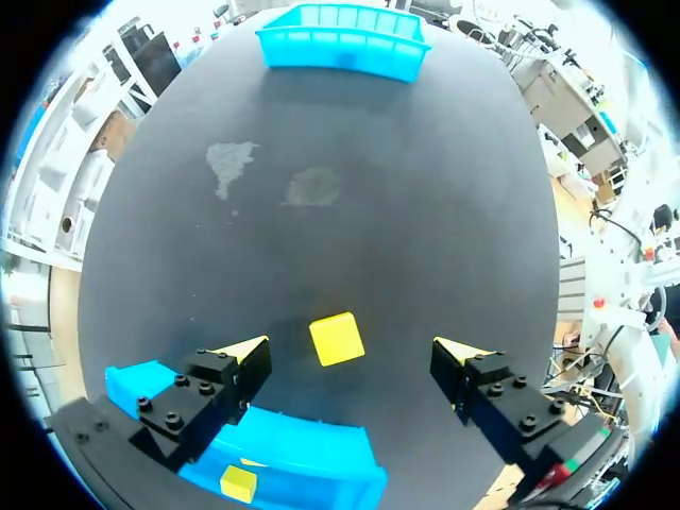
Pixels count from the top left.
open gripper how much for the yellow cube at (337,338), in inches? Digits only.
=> 1.2
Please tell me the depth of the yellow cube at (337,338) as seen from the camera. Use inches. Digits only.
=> 5.6
